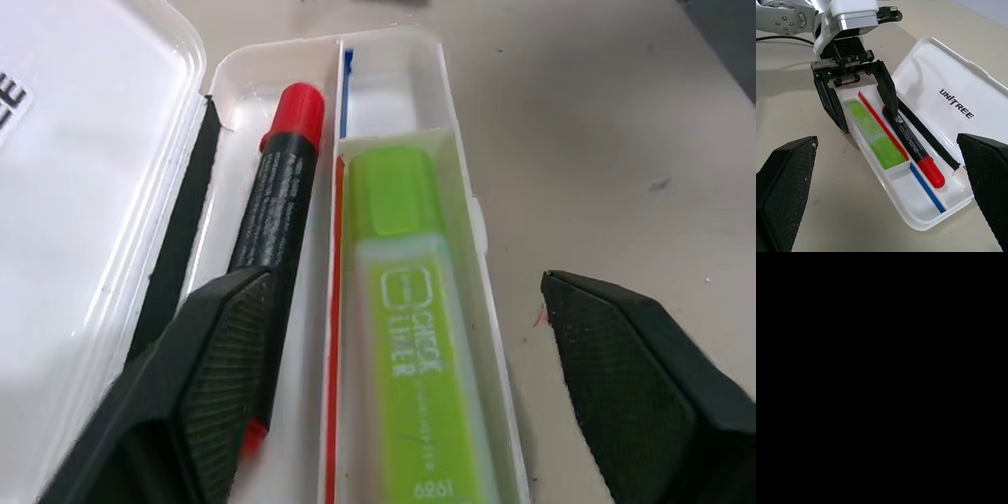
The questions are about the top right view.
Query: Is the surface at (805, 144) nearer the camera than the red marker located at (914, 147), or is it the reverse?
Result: the surface at (805, 144)
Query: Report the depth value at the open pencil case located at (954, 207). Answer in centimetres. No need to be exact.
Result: 21 centimetres
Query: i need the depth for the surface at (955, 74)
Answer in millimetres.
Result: 254 millimetres
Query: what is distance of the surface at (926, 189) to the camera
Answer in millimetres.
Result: 229 millimetres
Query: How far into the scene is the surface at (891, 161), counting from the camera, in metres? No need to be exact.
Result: 0.23 metres
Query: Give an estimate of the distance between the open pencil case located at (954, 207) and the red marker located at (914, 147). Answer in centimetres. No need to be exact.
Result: 8 centimetres
